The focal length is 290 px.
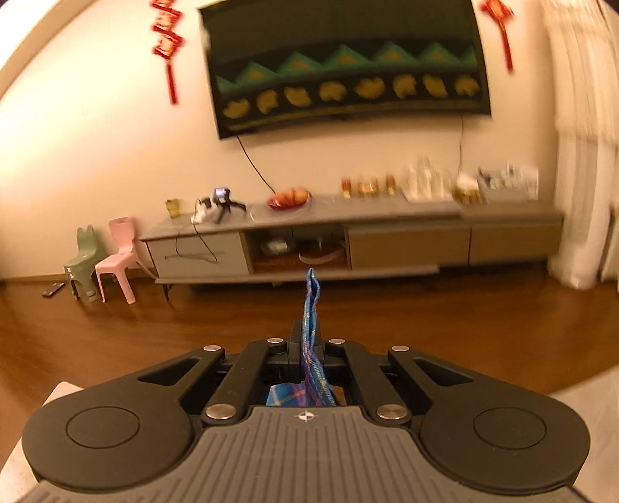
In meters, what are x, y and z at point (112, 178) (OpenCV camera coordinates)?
(-1.434, -0.616, 1.688)

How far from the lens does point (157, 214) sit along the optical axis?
178.9 centimetres

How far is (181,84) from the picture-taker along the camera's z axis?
1.36 metres

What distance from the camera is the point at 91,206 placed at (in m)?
1.80

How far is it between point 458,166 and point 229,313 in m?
1.50

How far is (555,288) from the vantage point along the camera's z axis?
3.913ft

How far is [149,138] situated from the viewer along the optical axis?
1536 millimetres

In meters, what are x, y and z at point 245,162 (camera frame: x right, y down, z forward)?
(-0.370, -0.580, 1.569)

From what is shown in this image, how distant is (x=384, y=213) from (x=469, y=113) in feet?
2.43

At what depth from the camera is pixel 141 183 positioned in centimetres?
169.2

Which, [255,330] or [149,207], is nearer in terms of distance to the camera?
[255,330]

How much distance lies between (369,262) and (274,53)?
1.16m

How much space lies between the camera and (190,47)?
124.4 centimetres

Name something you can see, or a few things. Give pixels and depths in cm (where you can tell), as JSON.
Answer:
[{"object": "shirt fabric", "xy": [311, 309]}, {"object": "TV", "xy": [344, 65], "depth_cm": 116.6}, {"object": "red hanging ornament", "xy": [168, 42], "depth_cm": 121.6}]

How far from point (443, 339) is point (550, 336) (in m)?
0.55

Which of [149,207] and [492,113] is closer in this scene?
[492,113]

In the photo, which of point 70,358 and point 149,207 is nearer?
point 70,358

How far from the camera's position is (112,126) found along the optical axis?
150.1 cm
